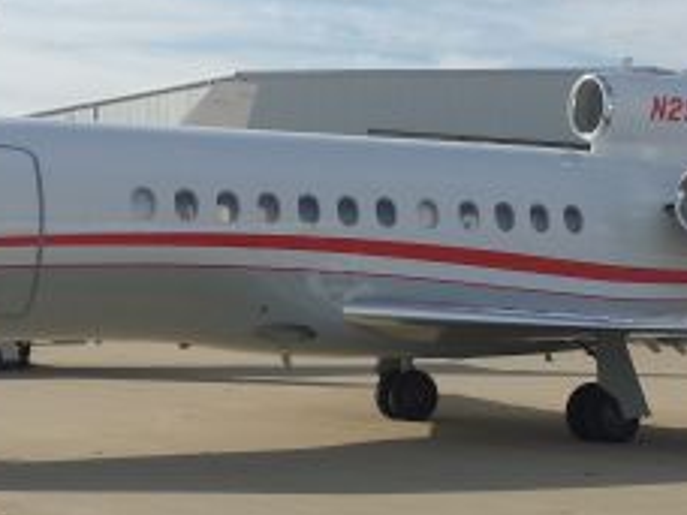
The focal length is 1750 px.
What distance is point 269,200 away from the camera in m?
17.9

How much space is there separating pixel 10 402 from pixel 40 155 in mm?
6965

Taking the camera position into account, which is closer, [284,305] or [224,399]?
[284,305]

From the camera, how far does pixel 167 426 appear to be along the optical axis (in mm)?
19502

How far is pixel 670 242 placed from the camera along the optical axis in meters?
20.8

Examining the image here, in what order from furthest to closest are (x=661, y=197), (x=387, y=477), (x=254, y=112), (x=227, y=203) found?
1. (x=254, y=112)
2. (x=661, y=197)
3. (x=227, y=203)
4. (x=387, y=477)

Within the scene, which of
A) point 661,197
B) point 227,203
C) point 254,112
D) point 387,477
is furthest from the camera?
point 254,112

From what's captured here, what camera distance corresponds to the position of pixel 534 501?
43.6ft

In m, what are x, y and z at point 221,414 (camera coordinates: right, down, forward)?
(-1.48, 1.90, 21.25)

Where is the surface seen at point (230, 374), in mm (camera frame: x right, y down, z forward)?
(-1921, 1995, 29726)

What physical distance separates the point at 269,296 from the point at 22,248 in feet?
9.09

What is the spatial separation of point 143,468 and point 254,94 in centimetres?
3505

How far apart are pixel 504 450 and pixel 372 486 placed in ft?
12.0

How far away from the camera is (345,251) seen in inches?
723

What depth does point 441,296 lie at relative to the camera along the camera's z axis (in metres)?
19.0

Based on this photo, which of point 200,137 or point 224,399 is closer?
point 200,137

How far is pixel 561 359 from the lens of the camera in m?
40.2

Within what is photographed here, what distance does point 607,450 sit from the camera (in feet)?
58.5

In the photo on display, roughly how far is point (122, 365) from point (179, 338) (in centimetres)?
1499

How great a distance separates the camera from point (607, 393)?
18.5 meters

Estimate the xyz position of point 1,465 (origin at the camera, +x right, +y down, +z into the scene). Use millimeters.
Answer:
(-2983, 1812, 15273)

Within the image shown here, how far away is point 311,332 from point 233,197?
1.66m

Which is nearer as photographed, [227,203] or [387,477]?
[387,477]
